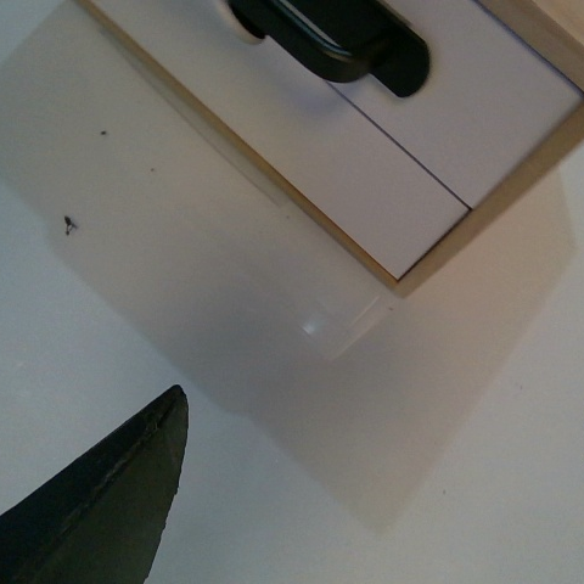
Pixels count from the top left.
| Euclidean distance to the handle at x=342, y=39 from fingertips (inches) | 6 |
